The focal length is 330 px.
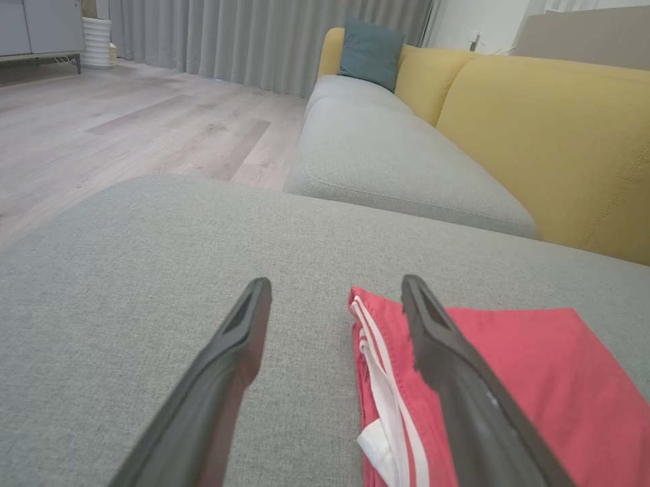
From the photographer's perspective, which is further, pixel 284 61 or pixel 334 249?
pixel 284 61

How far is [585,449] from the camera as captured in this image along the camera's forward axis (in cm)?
18.2

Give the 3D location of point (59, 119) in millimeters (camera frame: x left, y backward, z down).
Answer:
(1288, -1618, -605)

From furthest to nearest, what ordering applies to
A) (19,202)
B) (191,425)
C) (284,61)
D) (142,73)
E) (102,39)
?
(284,61)
(142,73)
(102,39)
(19,202)
(191,425)

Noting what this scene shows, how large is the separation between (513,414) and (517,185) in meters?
0.974

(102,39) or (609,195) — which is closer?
(609,195)

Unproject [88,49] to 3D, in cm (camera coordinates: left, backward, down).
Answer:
(187.4, -264.1, -154.5)

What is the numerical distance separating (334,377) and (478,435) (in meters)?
0.175

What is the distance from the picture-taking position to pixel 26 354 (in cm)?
20.3

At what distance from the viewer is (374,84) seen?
8.081 ft

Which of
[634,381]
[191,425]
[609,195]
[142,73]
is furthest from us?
[142,73]

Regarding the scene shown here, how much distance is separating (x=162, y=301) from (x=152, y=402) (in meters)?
0.085

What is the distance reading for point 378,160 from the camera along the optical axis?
746 mm

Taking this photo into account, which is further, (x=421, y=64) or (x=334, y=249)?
(x=421, y=64)

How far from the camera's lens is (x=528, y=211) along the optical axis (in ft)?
2.676

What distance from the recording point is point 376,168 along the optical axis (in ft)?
2.339

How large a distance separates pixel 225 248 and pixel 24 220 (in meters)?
0.932

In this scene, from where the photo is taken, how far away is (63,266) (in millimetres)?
276

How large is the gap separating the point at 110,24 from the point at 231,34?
104.5cm

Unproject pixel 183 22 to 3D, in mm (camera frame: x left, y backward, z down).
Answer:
(1372, -3258, -2143)

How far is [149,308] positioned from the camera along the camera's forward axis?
248 millimetres

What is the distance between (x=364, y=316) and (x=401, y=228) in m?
0.232

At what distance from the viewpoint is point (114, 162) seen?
4.347 feet
